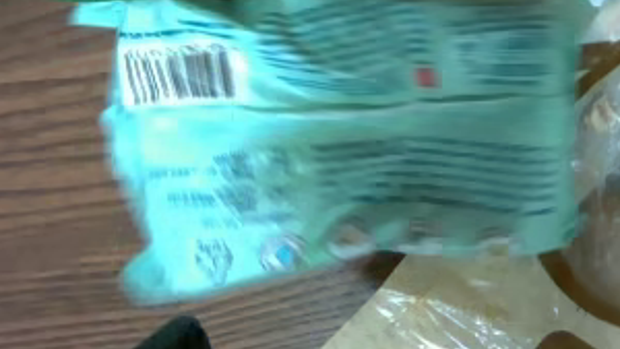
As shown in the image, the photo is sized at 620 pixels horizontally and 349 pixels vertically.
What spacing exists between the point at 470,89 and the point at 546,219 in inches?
1.39

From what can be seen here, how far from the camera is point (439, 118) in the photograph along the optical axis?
0.479 ft

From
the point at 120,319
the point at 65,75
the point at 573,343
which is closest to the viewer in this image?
the point at 573,343

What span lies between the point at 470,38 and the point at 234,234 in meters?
0.07

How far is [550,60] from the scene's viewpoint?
14.3 cm

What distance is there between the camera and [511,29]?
144mm

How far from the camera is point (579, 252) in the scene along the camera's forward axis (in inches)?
7.12

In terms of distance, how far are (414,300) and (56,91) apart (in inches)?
5.07

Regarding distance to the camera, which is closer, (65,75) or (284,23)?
(284,23)

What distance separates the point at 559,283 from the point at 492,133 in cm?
6.0

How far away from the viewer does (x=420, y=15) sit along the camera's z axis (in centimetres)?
14.6

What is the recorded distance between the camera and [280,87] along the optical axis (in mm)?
150

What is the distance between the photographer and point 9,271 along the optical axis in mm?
256

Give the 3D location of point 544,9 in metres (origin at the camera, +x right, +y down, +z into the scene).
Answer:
(0.054, -0.038, 0.146)

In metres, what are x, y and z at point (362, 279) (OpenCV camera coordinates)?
(0.019, 0.036, 0.235)

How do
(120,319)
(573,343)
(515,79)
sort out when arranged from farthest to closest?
(120,319) → (573,343) → (515,79)

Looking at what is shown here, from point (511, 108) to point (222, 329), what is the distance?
0.486ft

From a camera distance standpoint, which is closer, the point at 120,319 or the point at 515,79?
the point at 515,79

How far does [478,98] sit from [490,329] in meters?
0.07

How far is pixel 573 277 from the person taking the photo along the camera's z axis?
18.0 cm

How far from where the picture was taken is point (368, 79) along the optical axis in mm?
147

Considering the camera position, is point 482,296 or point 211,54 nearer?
point 211,54

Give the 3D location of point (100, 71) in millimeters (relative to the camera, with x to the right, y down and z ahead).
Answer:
(-63, -33, 220)
